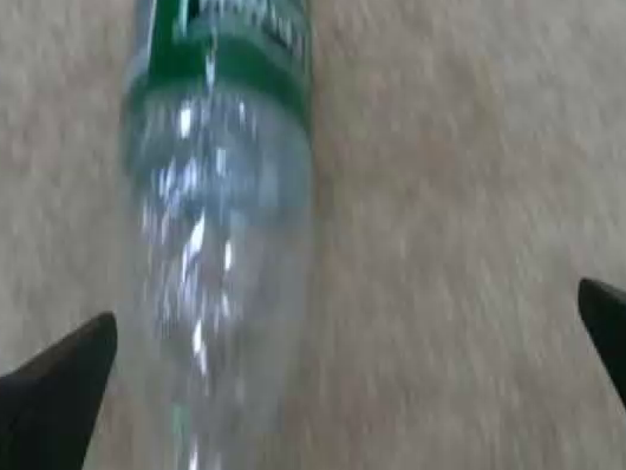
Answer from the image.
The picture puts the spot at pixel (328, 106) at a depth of 8.7 inches.
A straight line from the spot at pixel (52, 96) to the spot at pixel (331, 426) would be 5.4 inches long.
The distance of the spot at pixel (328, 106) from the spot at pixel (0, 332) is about 5.0 inches.
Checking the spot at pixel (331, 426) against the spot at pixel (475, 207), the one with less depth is the spot at pixel (331, 426).
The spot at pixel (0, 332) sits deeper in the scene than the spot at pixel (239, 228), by 1.2 inches.
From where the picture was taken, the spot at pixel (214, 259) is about 5.8 inches away.
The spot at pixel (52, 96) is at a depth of 8.5 inches.
